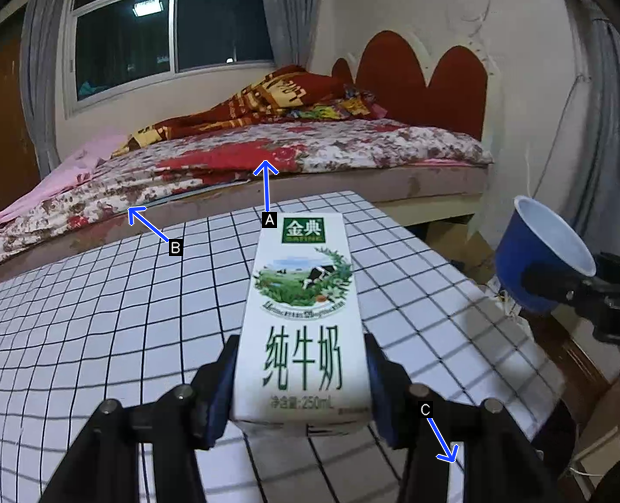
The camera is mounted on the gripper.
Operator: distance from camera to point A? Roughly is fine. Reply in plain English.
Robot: Along the camera's viewing axis, point A is 543 millimeters out.
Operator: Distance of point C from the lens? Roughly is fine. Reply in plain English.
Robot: The distance from the camera to point C is 128 millimeters.
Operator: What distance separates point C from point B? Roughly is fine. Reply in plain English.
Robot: As the crow flies, point C to point B is 626 millimeters.
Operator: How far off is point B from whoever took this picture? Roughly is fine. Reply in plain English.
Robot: The range from the camera to point B is 452 millimeters.
